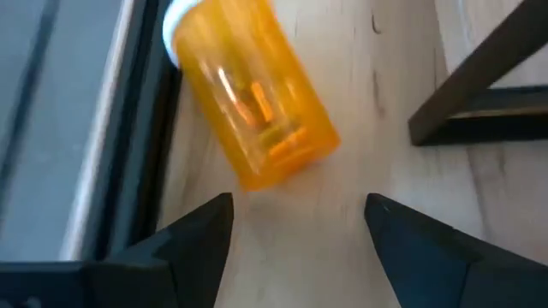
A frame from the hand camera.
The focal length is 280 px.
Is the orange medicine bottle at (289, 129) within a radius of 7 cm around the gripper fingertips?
Yes
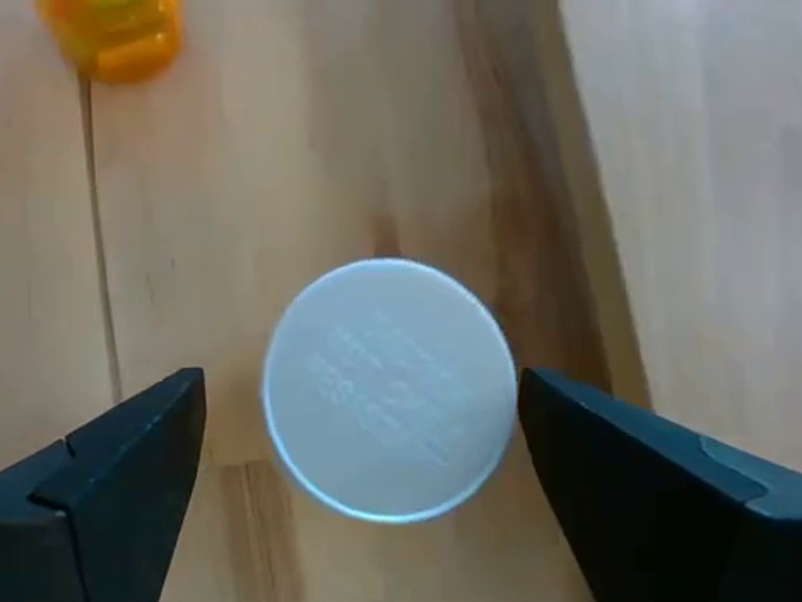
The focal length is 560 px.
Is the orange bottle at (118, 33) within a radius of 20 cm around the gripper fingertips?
Yes
